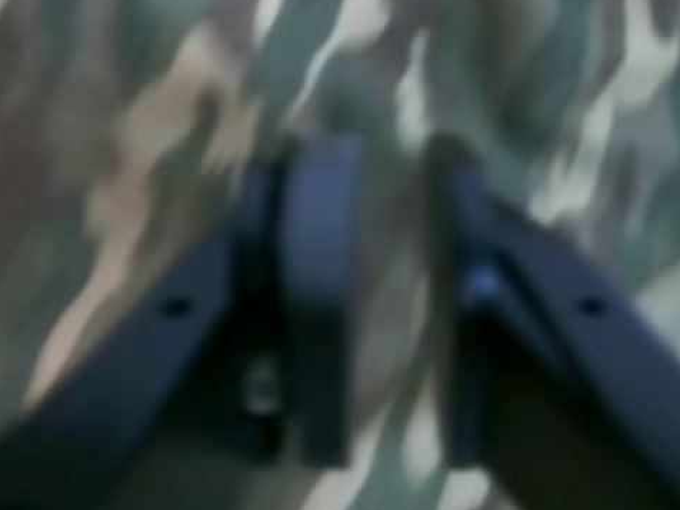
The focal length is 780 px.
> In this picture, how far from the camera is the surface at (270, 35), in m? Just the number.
0.210
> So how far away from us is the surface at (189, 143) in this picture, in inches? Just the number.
8.2
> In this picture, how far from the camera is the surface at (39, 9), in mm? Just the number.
212
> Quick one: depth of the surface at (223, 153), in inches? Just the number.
8.2
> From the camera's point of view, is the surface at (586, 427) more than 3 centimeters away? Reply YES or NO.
YES
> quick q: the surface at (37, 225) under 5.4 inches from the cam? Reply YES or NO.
NO
